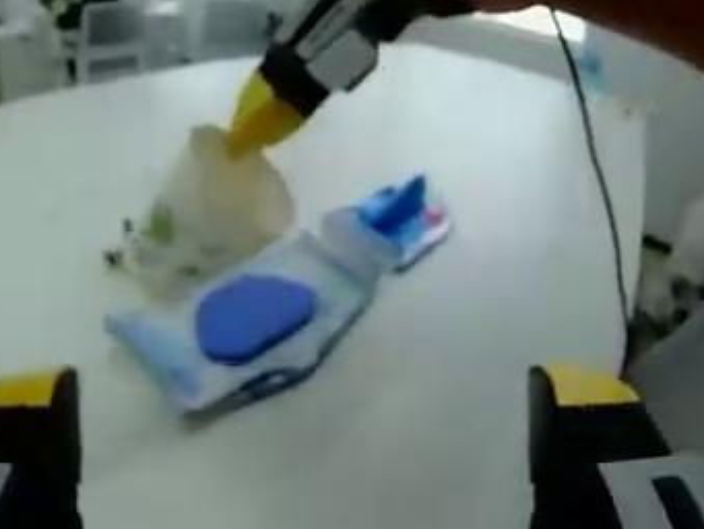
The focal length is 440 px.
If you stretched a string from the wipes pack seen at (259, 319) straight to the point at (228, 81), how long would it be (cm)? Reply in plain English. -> A straight line from the wipes pack seen at (259, 319) to the point at (228, 81) would be 86.0 centimeters long.
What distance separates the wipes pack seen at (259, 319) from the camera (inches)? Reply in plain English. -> From where the picture was taken, the wipes pack seen at (259, 319) is about 13.3 inches away.
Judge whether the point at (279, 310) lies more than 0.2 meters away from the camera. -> Yep
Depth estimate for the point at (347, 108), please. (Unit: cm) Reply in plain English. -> In this image, the depth of the point at (347, 108) is roughly 87.6 centimeters.
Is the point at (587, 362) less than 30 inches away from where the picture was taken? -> Yep
